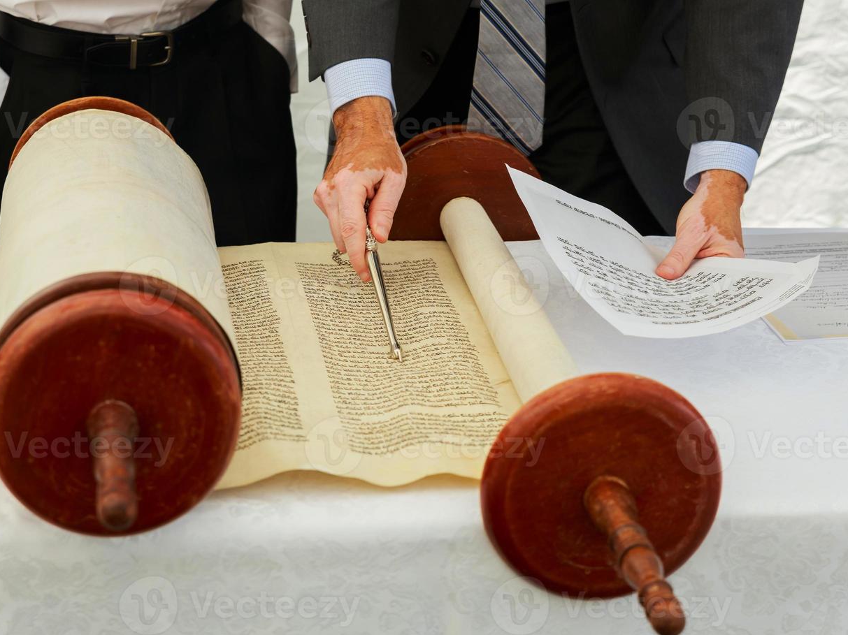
[request] i need the depth for pixel column 592, row 52
[reply] Around 177 cm.
[request] how far away is the light blue checked shirt cuff at pixel column 719, row 161 from the camera in this shot
[reply] Around 163 cm.
[request] Say which is nearer to the lens: pixel column 257, row 84 or pixel column 61, row 495.
[reply] Pixel column 61, row 495.
[request] Measure the light blue checked shirt cuff at pixel column 719, row 161 to the black trousers at pixel column 194, row 112, straight line.
[reply] Around 76 cm.
[request] How far is the black trousers at pixel column 194, row 112 from me, looking through this camera?
[reply] Around 197 cm.
[request] Tell me the distance from the camera to pixel column 588, row 170.
[reply] Around 188 cm.
